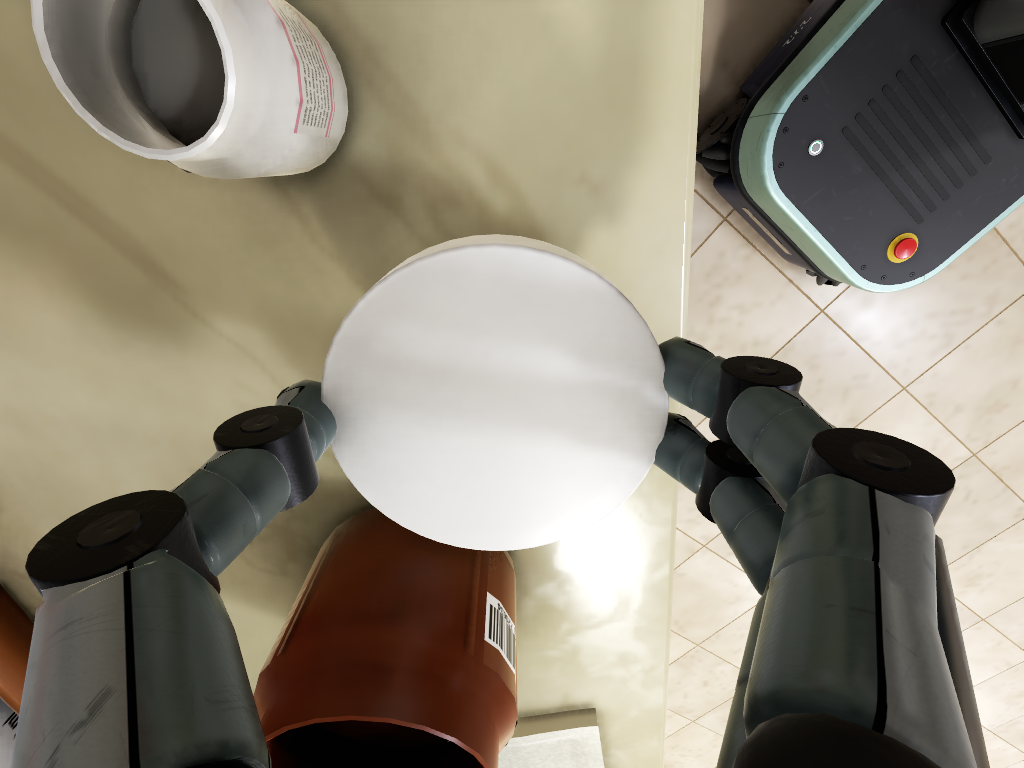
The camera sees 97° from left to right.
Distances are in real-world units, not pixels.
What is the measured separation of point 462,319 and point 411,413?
2.9cm

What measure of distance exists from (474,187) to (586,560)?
18.1 centimetres

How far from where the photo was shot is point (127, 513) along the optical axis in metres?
0.075

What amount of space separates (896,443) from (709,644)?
186.8 centimetres

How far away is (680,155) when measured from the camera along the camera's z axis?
0.490 ft

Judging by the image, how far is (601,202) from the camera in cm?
15.6

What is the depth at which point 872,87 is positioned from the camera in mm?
648

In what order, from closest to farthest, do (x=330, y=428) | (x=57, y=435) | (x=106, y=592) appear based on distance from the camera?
(x=106, y=592), (x=330, y=428), (x=57, y=435)

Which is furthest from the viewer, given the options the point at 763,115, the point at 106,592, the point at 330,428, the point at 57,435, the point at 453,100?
the point at 763,115

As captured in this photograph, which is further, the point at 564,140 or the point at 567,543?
the point at 567,543

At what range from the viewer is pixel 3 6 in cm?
13.2

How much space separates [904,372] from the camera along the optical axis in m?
1.123

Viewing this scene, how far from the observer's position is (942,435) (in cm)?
120.5

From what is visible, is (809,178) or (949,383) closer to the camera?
(809,178)

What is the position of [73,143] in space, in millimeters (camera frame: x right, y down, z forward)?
(-142, -78, 147)

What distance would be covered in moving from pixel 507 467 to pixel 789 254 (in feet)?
3.254

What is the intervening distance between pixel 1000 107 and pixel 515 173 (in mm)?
925

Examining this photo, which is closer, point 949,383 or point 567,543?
point 567,543

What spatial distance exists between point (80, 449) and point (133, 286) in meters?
0.088

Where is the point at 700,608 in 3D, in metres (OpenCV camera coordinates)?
(0.623, 0.742, 1.503)

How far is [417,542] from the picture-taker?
190mm

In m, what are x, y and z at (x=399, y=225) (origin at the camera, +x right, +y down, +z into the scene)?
(-0.039, -0.055, 0.159)

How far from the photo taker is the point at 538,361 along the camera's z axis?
0.372 ft
